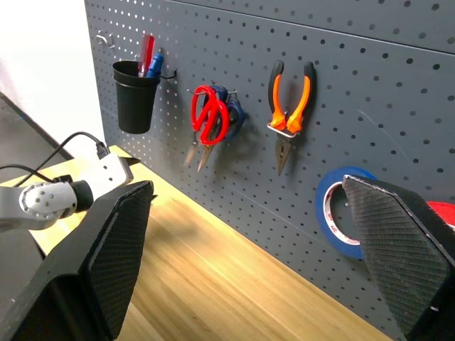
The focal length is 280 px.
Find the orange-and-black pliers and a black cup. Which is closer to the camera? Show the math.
Orange-and-black pliers: at (286, 128), depth ≈ 38.4 cm
Black cup: at (136, 91), depth ≈ 47.9 cm
Comparison: 38.4 < 47.9
Answer: orange-and-black pliers
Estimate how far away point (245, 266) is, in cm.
51.6
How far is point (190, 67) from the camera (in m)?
0.495
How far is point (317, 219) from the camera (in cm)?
40.7
